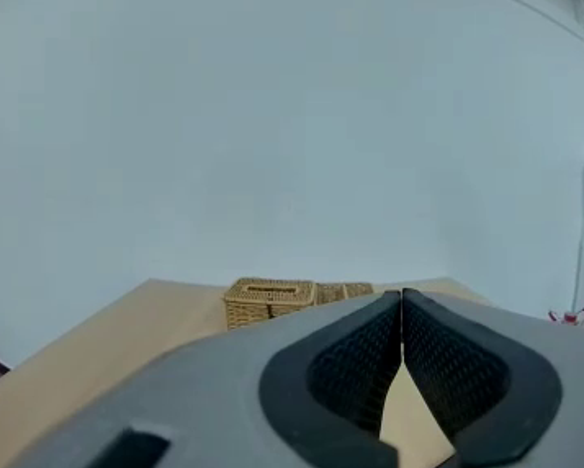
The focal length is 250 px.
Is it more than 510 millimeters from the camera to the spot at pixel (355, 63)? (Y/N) Y
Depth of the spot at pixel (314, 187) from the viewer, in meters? 0.744 meters
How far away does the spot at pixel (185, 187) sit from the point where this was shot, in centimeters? 77.0 centimeters
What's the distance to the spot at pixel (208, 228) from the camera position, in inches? 31.0 inches
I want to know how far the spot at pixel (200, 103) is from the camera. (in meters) 0.724 meters
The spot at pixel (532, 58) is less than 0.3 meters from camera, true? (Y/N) N
